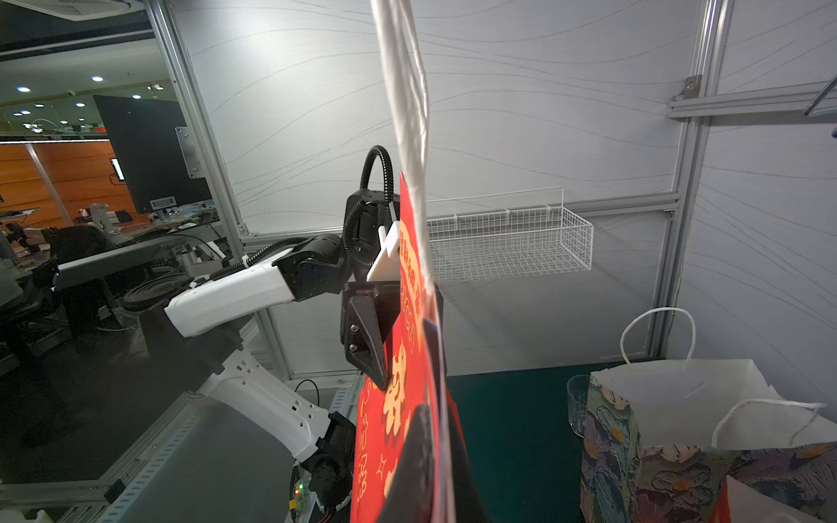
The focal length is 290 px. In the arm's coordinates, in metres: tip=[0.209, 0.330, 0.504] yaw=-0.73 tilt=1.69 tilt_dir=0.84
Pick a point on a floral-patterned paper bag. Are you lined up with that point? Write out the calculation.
Floral-patterned paper bag: at (656, 462)
Where the gripper would land, going straight down: below the image
Gap right in the image ≈ 0.225 m
Gap up in the image ≈ 0.154 m
Image right, in the arm's axes = (cos(yaw), sin(yaw)) = (cos(-0.73), sin(-0.73)) = (0.745, -0.667)
Image up, in the arm's axes = (-sin(yaw), cos(yaw)) = (0.667, 0.745)
Move = gap right · image right + gap up · image up = 0.225 · (0.745, -0.667) + 0.154 · (0.667, 0.745) = (0.270, -0.035) m
Target = tip + move = (0.209, 0.330) + (0.270, -0.035) = (0.479, 0.295) m
Length of the move = √(0.270² + (-0.035)²) = 0.272 m
Lined up (within 0.02 m)? 0.272 ≥ 0.02, so no
